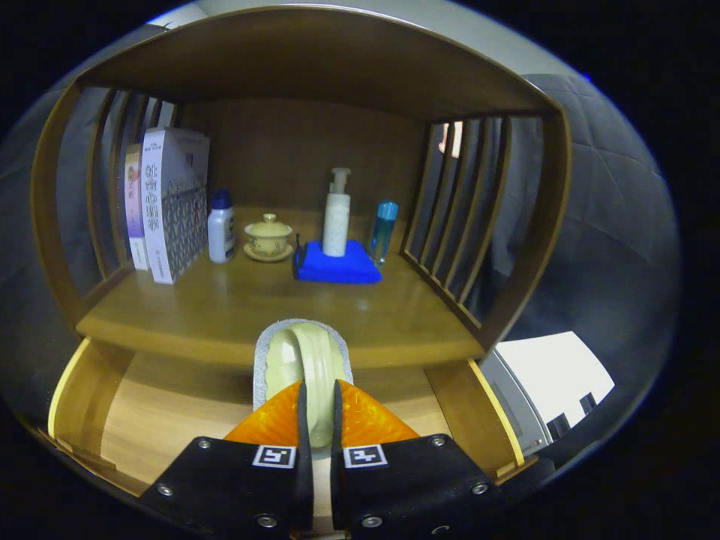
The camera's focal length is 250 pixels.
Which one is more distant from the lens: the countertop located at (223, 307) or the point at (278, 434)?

the countertop located at (223, 307)

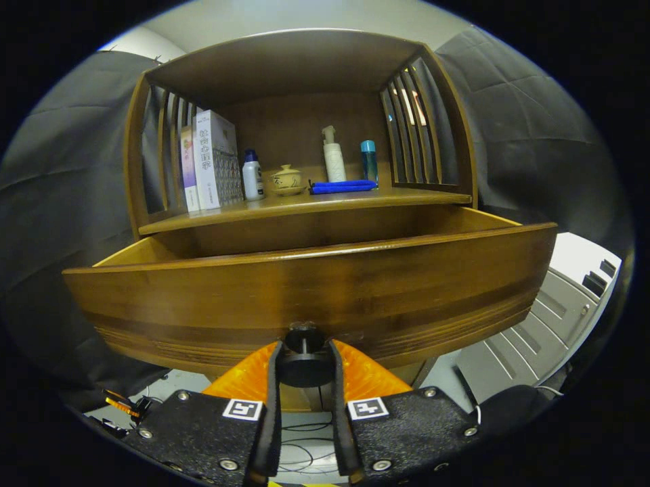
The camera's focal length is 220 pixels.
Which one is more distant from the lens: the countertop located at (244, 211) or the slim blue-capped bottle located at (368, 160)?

the slim blue-capped bottle

